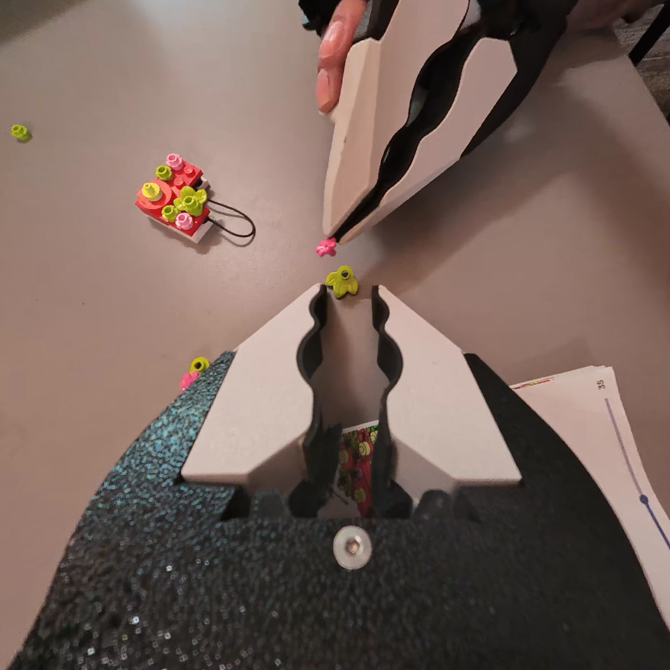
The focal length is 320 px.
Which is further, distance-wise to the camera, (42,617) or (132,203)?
(132,203)

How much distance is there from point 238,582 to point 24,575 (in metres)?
0.14

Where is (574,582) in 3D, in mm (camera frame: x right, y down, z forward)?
(37, 38, 49)

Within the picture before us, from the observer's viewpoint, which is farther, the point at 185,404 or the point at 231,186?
the point at 231,186

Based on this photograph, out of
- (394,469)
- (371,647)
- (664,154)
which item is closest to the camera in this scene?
(371,647)

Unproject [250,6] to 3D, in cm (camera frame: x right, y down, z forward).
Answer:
(-5.5, -21.5, 20.6)

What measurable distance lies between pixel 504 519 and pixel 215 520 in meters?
0.05

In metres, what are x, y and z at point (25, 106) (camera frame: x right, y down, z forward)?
(-0.177, -0.132, 0.189)

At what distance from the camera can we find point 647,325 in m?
0.14

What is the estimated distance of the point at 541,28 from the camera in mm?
123

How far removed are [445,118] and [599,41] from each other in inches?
6.79

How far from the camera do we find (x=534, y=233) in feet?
0.52

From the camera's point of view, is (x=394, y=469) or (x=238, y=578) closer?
(x=238, y=578)

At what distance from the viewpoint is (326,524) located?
54 millimetres

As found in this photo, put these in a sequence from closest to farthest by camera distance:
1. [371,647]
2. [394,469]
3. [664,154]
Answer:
[371,647] < [394,469] < [664,154]

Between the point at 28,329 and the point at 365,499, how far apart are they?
168mm

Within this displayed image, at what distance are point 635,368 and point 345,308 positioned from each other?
0.13m

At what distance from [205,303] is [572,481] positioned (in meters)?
0.15

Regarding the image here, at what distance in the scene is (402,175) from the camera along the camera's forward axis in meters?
0.12

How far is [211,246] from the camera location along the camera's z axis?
16.3 centimetres

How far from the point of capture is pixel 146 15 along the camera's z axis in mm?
206

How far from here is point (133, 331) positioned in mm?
153

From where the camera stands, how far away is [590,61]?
0.18 metres
